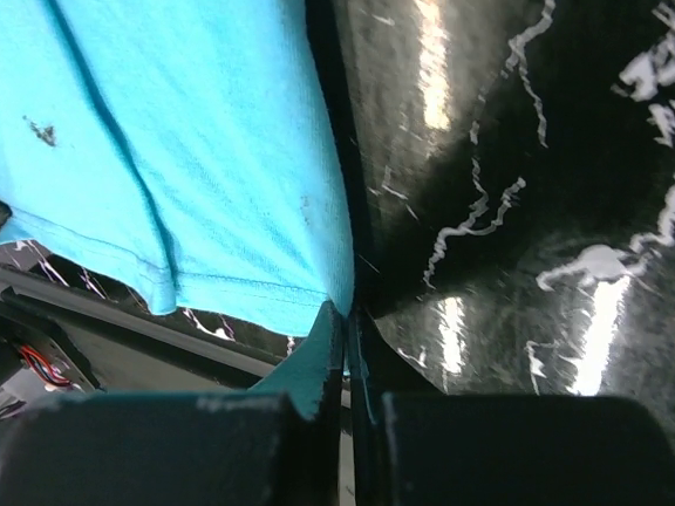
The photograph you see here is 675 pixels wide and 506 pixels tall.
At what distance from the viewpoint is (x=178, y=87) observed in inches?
4.79

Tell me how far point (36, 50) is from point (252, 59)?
0.082 m

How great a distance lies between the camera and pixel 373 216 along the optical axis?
0.122 meters

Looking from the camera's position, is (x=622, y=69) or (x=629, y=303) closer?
(x=622, y=69)

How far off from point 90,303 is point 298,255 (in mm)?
202

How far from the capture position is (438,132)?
0.320 feet

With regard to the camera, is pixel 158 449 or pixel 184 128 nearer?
pixel 158 449

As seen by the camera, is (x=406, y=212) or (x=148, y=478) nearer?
(x=148, y=478)

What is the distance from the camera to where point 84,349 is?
0.340 metres

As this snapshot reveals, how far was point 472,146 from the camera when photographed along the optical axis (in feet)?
0.313

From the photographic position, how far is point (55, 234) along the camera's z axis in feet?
0.704

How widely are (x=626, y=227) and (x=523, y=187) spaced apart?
22mm

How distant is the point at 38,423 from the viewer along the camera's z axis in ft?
0.111

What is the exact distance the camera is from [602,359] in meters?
0.113

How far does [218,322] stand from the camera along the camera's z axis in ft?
0.673

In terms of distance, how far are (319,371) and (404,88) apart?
60 millimetres

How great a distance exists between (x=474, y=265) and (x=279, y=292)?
0.218ft

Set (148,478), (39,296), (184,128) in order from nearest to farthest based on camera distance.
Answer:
(148,478), (184,128), (39,296)

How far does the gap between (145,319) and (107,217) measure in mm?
88

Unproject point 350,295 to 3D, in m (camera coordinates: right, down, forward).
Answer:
(0.004, 0.013, 0.135)

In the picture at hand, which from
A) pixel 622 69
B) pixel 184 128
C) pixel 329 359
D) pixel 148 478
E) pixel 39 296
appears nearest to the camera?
pixel 148 478

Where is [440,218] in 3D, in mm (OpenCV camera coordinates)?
(25, -8, 111)

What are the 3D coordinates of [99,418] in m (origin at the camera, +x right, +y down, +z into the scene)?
(-0.017, 0.012, 0.034)
